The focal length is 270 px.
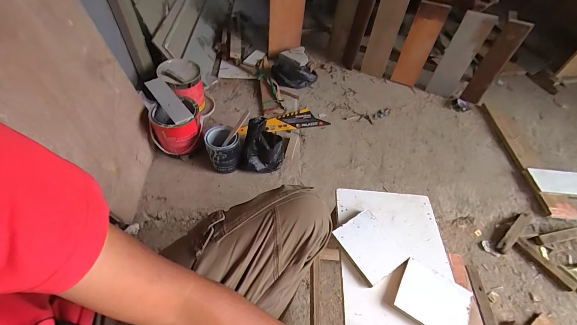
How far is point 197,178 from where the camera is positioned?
91.4 centimetres

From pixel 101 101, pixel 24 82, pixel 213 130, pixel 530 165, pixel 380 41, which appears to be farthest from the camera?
pixel 380 41

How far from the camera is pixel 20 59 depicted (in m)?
0.494

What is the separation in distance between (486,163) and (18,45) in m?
1.365

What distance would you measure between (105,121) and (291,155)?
56.3cm

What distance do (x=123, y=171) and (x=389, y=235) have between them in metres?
0.721

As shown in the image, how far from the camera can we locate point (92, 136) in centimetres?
65.5

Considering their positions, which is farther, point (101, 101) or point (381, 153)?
point (381, 153)

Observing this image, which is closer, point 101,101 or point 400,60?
point 101,101

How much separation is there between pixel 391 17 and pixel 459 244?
928mm

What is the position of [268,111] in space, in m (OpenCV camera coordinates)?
(-0.080, -0.209, 1.110)

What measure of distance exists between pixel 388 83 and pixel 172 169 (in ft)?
3.437

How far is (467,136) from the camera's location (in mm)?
1117

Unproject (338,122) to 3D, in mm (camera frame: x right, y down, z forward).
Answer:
(209, -166, 1127)

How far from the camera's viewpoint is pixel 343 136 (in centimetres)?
107.6

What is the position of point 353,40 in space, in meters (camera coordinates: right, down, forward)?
(0.323, -0.601, 1.341)

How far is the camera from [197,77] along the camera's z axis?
103.0 centimetres

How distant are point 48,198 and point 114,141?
0.602 metres

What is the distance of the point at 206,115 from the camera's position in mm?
1073

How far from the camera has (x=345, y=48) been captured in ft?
4.686

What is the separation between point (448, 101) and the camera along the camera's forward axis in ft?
4.085

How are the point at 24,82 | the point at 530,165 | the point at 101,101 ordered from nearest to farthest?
1. the point at 24,82
2. the point at 101,101
3. the point at 530,165
